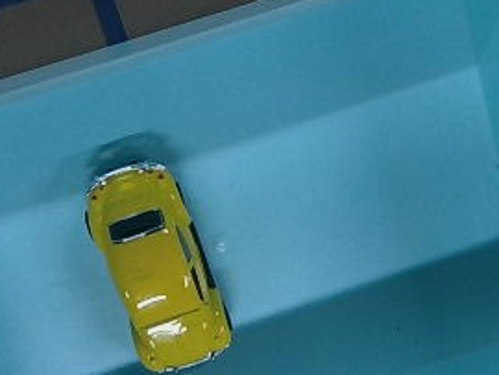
**Considering the gripper fingers open to 7 centimeters, is the yellow beetle car too wide to fit between them?
[A] No [B] Yes**
A

**For horizontal centring in the photo, must the yellow beetle car travel left or right?
[A] left [B] right**
B

